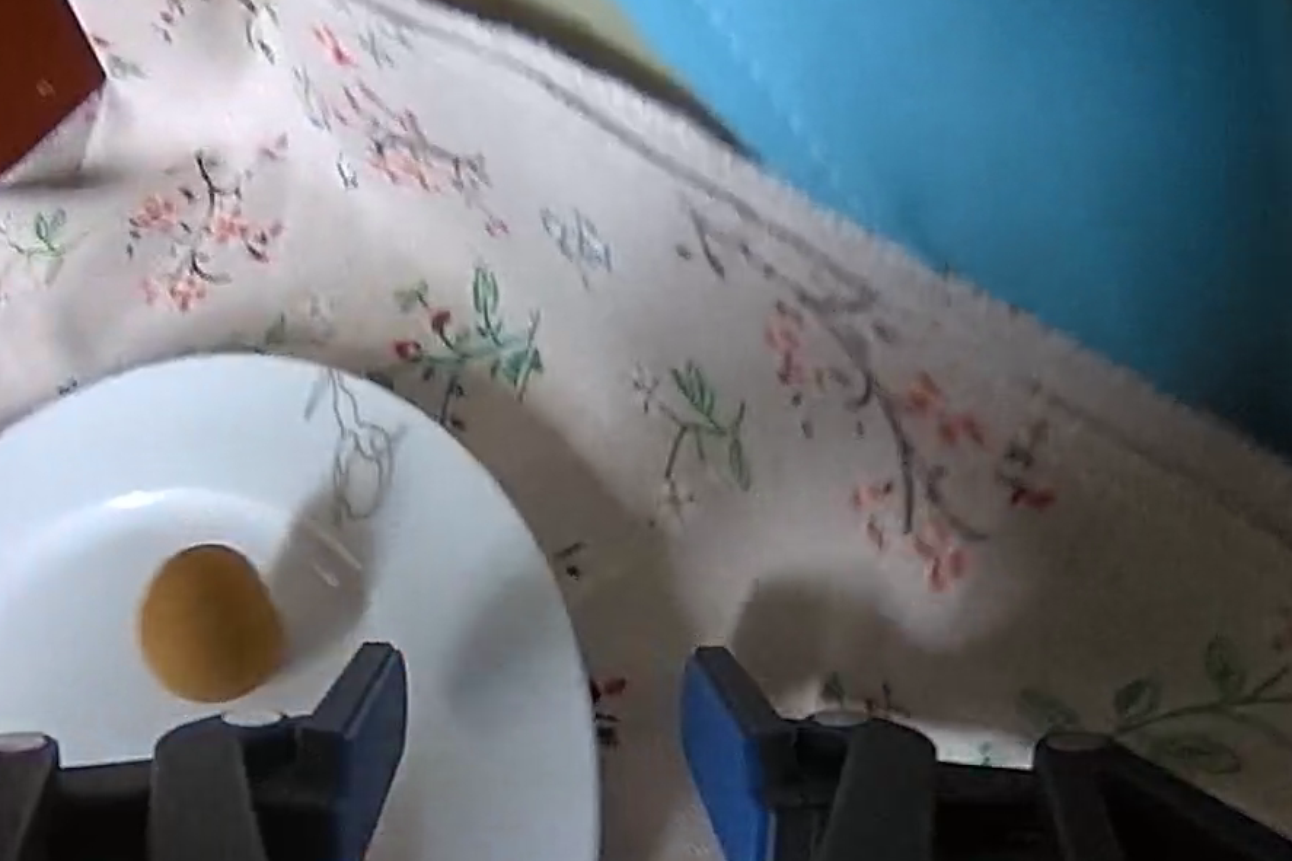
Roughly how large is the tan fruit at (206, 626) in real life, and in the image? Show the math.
Actual size: about 3.0 cm
Edge pixels: (173, 555), (240, 697)
Size in pixels = sqrt((240 - 173)^2 + (697 - 555)^2) = 157 px
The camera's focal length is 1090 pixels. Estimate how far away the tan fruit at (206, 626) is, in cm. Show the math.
Depth = focal length * actual size / size in pixels = 1090 * 3.0 / 157 = 20.8 cm
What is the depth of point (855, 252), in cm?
10.4
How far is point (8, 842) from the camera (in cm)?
6.9
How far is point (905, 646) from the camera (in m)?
0.135
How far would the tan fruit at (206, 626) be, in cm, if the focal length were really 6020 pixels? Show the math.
Depth = focal length * actual size / size in pixels = 6020 * 3.0 / 157 = 115.0 cm
